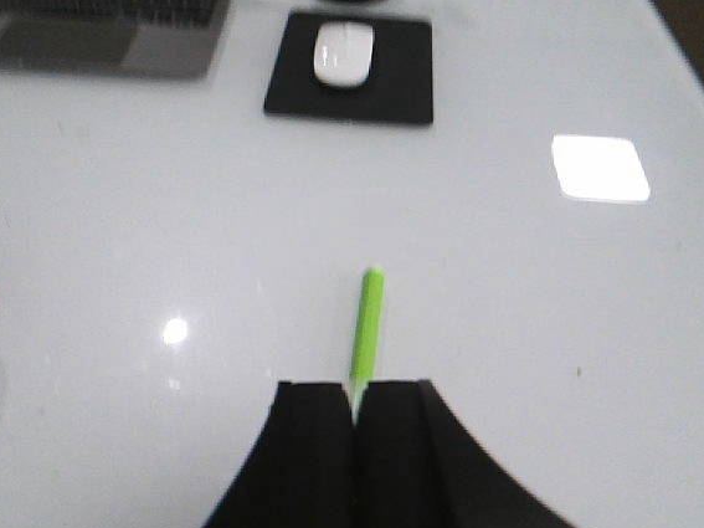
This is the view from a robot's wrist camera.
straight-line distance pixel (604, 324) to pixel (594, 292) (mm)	28
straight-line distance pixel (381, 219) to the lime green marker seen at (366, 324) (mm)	107
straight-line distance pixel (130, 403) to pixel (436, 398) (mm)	323
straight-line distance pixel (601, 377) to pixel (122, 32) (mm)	547
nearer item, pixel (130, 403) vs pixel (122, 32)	pixel (130, 403)
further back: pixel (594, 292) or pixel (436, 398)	pixel (594, 292)
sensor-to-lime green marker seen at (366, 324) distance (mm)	421
